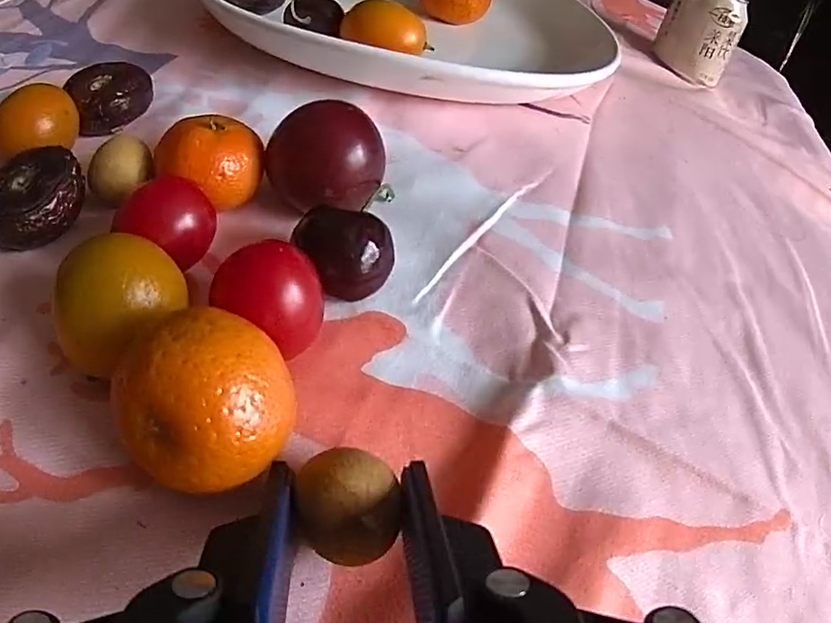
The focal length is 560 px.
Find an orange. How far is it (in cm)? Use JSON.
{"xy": [202, 391], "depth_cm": 10.3}
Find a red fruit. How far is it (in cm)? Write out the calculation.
Location: (267, 282)
Edge pixels: (227, 257), (321, 324)
Size in pixels = √((321 − 227)² + (324 − 257)²) = 115 px
True size ≈ 2.9 cm
Distance = focal length × true size / size in pixels = 560 × 2.9 / 115 = 14.1 cm
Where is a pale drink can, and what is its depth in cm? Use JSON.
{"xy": [707, 18], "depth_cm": 30.6}
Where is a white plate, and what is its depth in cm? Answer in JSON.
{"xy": [537, 47], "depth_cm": 30.0}
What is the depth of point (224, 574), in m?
0.08
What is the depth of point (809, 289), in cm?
20.7
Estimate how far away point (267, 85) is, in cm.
23.5
